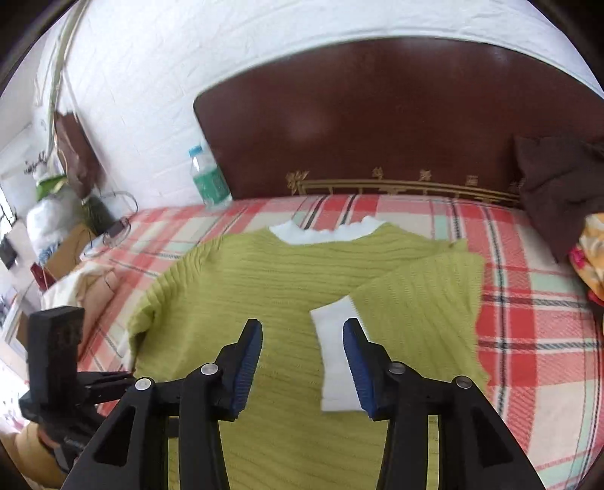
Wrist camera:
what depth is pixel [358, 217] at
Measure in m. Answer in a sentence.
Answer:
The camera sees pixel [358, 217] at a depth of 0.307 m.
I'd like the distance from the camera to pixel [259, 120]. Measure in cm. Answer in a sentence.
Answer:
The distance from the camera to pixel [259, 120] is 33.6 cm.
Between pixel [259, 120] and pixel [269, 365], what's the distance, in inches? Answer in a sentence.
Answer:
The real-world distance between pixel [259, 120] and pixel [269, 365] is approximately 14.4 in.
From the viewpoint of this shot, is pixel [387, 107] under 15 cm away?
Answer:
no
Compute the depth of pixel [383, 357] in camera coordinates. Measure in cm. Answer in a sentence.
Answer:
From the viewpoint of this photo, pixel [383, 357] is 8.3 cm away.
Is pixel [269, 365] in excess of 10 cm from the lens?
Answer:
yes
